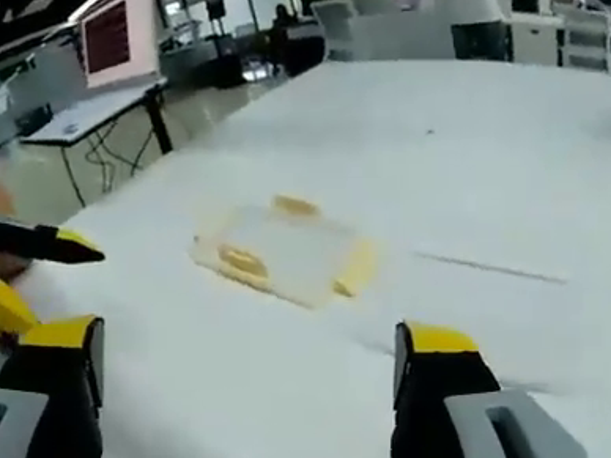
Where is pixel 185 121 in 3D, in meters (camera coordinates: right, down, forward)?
(-1.414, -1.266, 3.629)

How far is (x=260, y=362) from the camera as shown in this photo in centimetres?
24.7

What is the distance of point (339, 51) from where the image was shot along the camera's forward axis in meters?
2.16

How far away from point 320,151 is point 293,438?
0.43m

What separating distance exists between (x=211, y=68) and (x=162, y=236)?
4967 mm

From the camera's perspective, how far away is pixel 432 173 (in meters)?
0.42

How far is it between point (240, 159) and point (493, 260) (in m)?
0.43

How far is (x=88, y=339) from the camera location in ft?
0.27

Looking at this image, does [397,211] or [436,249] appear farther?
[397,211]

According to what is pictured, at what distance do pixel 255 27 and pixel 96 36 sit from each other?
14.692 feet

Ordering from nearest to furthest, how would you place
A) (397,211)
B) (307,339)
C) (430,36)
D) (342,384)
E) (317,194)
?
(342,384) < (307,339) < (397,211) < (317,194) < (430,36)

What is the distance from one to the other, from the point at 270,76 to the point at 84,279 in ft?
15.74

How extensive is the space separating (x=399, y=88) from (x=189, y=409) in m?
0.78

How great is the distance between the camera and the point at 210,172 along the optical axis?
0.54m

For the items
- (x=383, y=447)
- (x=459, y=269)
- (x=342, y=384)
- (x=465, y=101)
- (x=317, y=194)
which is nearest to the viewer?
(x=383, y=447)

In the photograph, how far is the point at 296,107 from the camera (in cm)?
75.4

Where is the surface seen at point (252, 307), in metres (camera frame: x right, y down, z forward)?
(-0.045, 0.072, 0.295)

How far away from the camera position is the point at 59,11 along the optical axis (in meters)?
3.42

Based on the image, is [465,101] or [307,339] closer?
[307,339]

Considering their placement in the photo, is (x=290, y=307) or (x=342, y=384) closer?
(x=342, y=384)

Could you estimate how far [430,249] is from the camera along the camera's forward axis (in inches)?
12.40

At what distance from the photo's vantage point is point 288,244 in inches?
14.10

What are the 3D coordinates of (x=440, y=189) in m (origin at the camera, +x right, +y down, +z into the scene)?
(0.168, -0.043, 0.390)
